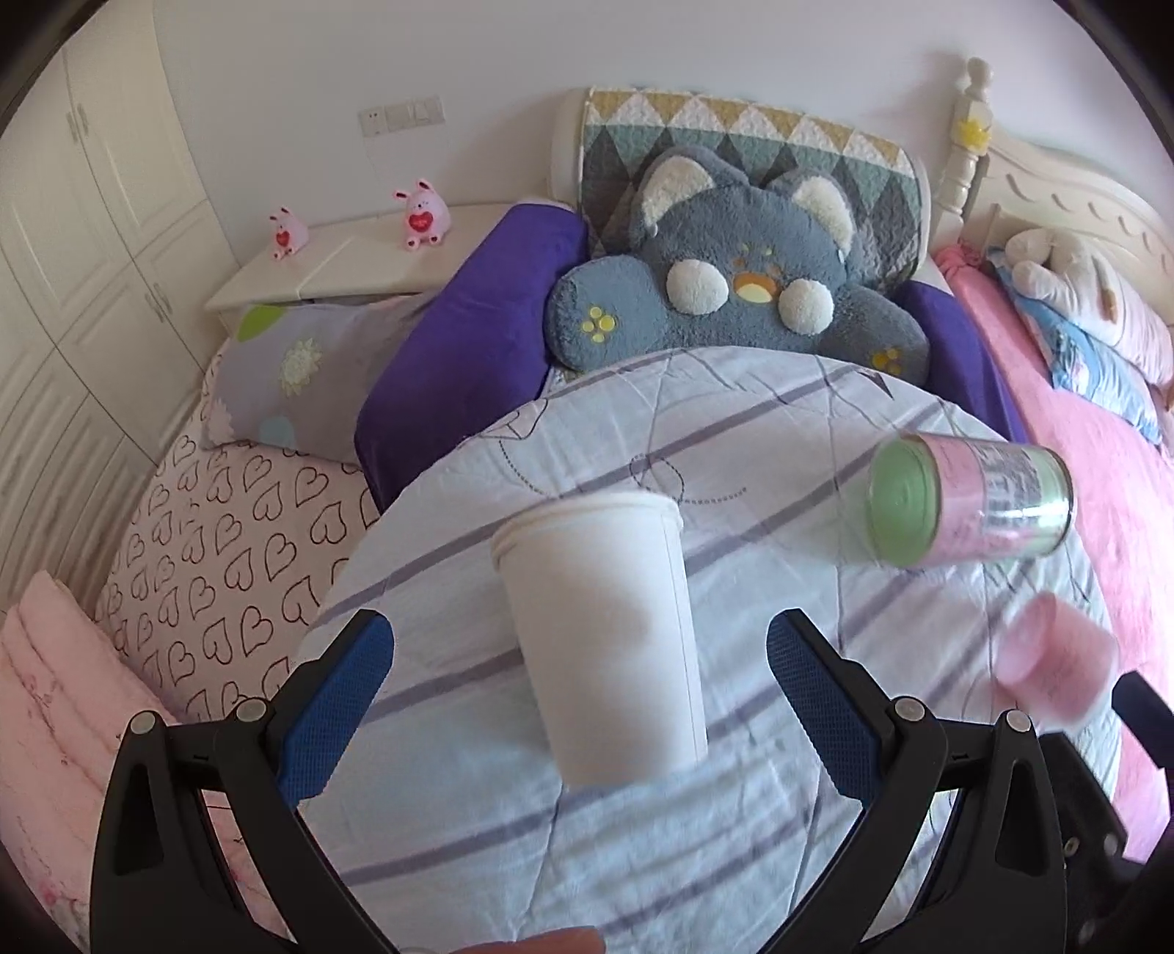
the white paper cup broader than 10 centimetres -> No
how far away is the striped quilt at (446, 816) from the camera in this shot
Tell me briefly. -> Maybe 14.3 centimetres.
